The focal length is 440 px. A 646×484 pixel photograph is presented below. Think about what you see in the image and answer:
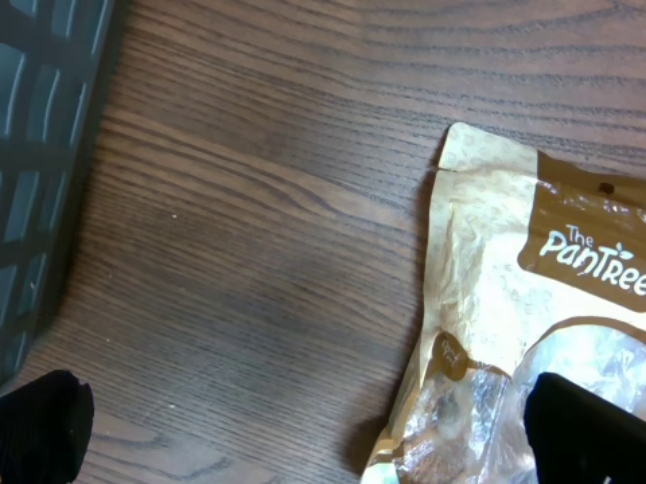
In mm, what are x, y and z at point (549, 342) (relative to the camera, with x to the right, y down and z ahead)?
(106, 47, 212)

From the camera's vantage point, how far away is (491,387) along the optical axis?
0.199m

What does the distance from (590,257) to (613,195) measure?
1.37 inches

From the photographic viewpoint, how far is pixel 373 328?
0.763 feet

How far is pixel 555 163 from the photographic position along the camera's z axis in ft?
0.717

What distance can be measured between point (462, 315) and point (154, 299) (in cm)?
15.5

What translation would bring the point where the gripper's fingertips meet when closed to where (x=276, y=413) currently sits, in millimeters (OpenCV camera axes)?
(-18, 60, 143)

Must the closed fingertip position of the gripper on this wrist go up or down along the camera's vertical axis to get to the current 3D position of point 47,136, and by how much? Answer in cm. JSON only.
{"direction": "up", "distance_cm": 7.2}

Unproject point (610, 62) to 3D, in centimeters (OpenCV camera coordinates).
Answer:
(13.8, -8.6, 21.8)

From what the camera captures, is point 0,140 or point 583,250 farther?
point 583,250

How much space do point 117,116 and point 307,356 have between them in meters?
0.160

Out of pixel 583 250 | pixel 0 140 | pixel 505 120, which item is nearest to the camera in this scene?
pixel 0 140

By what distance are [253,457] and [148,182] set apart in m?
0.162

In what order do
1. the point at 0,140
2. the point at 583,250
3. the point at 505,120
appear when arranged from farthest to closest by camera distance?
the point at 505,120
the point at 583,250
the point at 0,140

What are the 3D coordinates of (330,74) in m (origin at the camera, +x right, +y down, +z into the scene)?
(0.003, -0.083, 0.216)

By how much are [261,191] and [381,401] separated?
12.9 centimetres

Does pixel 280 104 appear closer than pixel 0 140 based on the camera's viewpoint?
No

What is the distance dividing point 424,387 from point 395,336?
32mm

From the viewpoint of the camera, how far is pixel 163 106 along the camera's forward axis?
21.6 cm

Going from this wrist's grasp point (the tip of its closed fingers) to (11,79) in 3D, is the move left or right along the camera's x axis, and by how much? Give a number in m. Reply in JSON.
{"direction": "left", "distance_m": 0.084}

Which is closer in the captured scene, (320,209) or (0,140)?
(0,140)

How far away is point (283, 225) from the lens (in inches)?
8.86

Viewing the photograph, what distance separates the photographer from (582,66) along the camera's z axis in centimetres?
21.8

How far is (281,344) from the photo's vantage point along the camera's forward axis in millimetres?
233

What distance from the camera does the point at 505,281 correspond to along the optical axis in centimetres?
19.8

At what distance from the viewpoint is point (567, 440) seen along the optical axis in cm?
8.3

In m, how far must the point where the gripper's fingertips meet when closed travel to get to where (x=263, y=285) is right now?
0.137
